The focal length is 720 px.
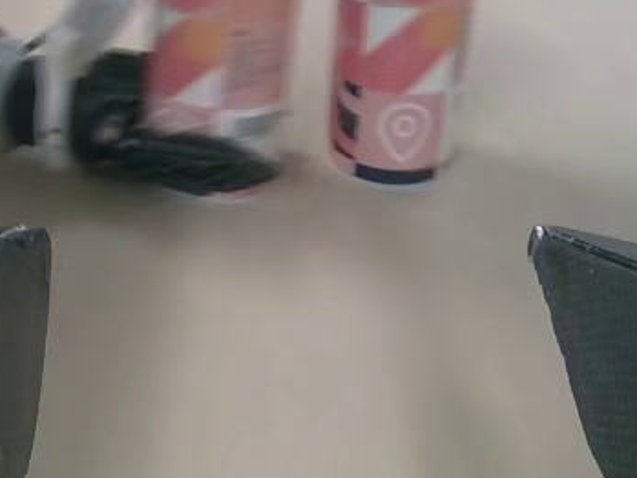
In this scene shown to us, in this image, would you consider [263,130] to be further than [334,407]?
Yes

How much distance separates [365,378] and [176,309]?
0.269 feet

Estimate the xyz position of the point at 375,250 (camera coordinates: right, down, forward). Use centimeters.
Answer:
(2.5, 0.5, 33.6)

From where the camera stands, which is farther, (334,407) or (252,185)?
(252,185)

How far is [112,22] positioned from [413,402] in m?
0.213

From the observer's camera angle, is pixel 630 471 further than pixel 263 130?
No

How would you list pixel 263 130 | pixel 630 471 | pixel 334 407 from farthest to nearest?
1. pixel 263 130
2. pixel 334 407
3. pixel 630 471

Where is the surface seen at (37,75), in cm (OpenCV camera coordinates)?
(-14.0, -8.2, 34.2)

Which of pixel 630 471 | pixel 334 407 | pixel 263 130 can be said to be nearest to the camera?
pixel 630 471

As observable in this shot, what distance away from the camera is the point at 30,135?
0.353 meters

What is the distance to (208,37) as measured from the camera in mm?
317

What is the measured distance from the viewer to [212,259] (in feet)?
1.062

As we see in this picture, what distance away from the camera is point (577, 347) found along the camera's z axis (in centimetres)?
9.8

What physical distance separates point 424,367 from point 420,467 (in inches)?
1.78

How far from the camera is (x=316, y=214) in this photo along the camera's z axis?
1.166 ft

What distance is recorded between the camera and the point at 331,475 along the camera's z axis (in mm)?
241

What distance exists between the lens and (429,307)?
30.9cm

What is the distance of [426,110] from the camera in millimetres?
357

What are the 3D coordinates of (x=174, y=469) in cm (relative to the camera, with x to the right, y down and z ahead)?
(-4.8, 7.6, 23.8)

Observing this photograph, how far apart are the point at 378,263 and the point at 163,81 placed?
13.1cm

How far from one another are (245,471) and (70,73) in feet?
0.677

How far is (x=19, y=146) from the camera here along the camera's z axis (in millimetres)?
364

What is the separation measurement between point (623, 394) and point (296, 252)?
249mm
